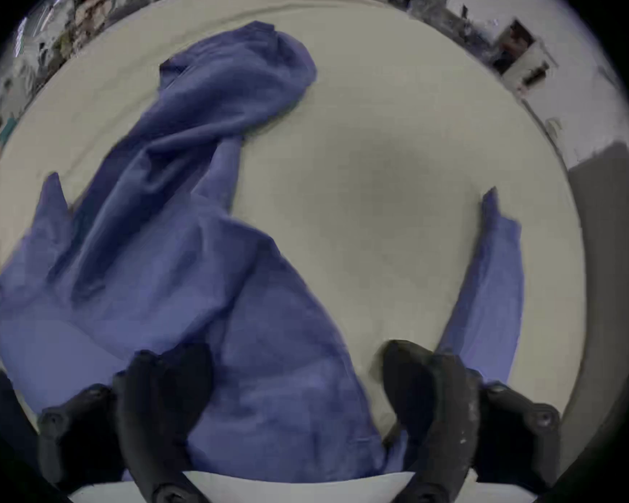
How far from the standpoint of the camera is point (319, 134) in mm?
127

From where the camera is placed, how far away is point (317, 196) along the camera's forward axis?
11.8 centimetres

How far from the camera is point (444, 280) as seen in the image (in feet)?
0.41

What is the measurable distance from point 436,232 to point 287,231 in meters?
0.10

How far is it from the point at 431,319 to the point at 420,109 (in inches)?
7.69

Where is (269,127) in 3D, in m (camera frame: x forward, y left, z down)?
(0.125, 0.030, -0.087)

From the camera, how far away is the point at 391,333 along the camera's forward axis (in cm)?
11.4

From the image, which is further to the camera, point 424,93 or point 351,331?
point 424,93

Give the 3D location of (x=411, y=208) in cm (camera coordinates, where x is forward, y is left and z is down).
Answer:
(13.0, -6.7, -3.0)

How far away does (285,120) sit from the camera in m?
0.13

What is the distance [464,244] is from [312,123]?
147 mm

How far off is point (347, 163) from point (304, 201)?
4.1 centimetres

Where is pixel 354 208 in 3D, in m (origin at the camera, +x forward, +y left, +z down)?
(0.121, -0.025, -0.026)

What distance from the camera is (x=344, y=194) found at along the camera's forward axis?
0.399 feet

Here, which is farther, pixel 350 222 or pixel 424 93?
pixel 424 93

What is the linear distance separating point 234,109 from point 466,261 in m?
0.21

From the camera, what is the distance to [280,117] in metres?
0.13

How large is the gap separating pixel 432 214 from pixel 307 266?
9.9cm

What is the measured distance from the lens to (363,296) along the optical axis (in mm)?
114

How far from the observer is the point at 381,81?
0.16 meters

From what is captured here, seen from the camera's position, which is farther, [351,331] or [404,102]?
[404,102]
